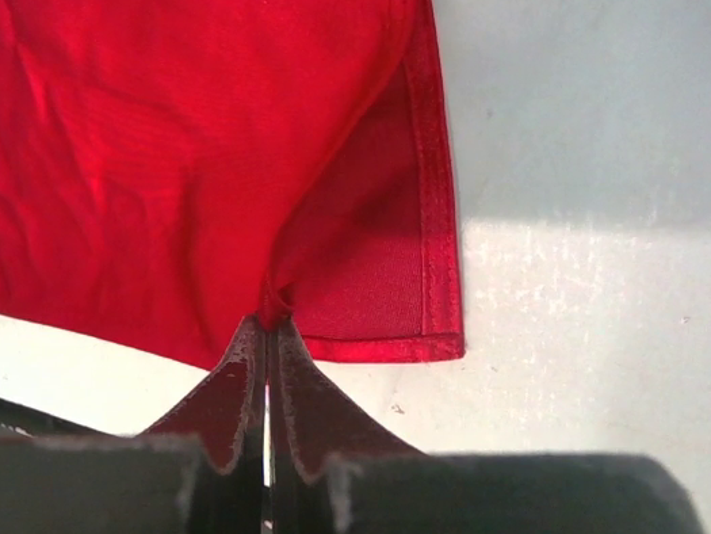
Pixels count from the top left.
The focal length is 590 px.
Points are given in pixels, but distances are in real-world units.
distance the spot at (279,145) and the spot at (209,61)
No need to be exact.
About 3 cm.

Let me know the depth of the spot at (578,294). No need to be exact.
Around 15 cm.

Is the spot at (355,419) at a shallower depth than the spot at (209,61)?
Yes.

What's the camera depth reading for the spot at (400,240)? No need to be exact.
It's 16 cm away.

